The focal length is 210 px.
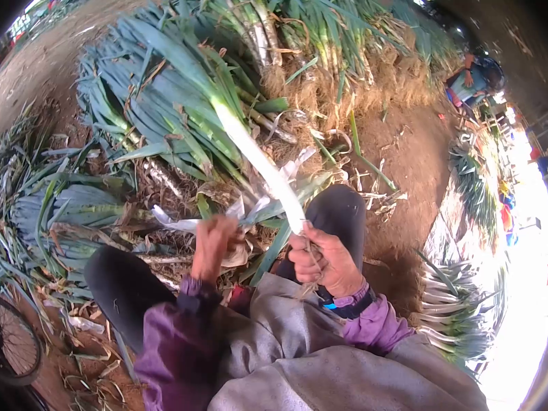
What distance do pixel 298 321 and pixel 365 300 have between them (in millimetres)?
124

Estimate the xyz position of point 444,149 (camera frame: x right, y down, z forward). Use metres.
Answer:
(1.511, -0.506, 1.362)

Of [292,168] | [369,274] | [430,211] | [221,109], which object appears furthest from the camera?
[430,211]

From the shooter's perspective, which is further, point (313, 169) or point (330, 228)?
point (313, 169)

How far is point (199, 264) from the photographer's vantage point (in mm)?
301

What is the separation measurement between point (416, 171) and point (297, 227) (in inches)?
46.01

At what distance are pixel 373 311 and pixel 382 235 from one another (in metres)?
0.678

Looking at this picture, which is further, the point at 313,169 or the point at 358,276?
the point at 313,169

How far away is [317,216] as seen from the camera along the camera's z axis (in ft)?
1.491

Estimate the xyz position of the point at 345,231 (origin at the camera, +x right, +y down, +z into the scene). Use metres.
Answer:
(0.147, 0.054, 0.418)

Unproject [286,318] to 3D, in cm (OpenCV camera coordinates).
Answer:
(2.4, 20.7, 34.7)

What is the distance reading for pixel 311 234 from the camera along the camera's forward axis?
310 mm

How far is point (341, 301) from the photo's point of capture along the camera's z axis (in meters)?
0.310

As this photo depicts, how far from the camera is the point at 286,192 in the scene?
0.341 metres

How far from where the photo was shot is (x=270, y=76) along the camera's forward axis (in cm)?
56.4

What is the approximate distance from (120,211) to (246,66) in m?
0.682

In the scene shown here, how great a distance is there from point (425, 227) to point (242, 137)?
1.177 meters

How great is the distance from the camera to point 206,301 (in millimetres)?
294

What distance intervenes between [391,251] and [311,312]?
715 mm

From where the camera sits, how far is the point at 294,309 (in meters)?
0.351

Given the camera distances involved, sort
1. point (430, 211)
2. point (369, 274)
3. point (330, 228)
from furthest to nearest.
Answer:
point (430, 211)
point (369, 274)
point (330, 228)

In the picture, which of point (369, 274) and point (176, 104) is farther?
point (369, 274)

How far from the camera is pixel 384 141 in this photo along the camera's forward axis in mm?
1069
